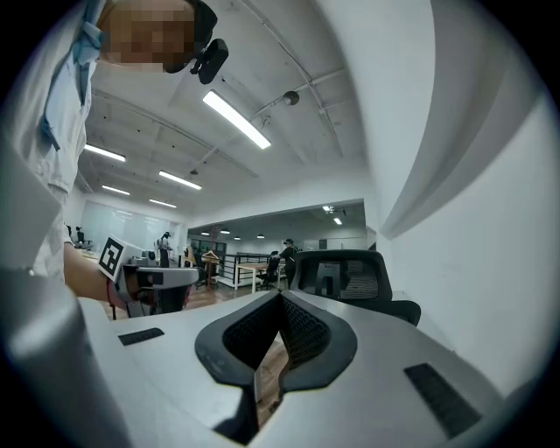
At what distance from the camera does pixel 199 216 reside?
6.083 metres

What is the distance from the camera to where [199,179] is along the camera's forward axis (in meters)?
4.432

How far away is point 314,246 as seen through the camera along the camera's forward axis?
558.1cm

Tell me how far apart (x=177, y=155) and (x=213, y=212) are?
8.710 ft

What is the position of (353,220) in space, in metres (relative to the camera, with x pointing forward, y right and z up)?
(5.287, 3.068, 0.195)

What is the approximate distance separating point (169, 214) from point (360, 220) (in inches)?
341.17

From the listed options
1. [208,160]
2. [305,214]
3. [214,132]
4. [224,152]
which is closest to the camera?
[214,132]

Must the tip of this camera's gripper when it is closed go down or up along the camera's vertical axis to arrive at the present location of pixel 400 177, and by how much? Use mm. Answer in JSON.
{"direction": "up", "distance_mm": 330}

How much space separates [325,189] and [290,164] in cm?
124.0

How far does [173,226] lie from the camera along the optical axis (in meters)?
5.372

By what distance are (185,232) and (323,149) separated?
6626mm

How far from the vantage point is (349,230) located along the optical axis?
533.0 cm

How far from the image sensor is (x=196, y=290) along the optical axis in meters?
3.060

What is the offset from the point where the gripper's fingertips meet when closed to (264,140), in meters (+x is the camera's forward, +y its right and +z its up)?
(1.827, -0.265, 1.420)

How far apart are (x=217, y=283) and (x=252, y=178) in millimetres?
3644

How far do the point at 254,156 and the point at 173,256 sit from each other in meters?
5.796

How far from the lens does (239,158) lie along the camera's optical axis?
3201mm

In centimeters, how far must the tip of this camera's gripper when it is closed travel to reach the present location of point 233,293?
380.6

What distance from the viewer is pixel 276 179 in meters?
3.527

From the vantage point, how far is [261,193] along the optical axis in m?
3.754

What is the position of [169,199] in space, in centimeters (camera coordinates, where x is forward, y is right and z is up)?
(521.5, -539.0, 118.8)

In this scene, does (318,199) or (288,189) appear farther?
(288,189)

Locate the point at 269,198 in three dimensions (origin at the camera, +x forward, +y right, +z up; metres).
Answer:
(3.545, -0.336, 0.717)

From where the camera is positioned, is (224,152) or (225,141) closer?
(225,141)

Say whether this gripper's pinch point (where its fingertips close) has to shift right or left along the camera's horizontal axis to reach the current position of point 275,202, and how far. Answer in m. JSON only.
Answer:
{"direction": "left", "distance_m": 0.155}

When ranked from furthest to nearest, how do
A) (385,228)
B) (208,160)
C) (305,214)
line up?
(305,214), (208,160), (385,228)
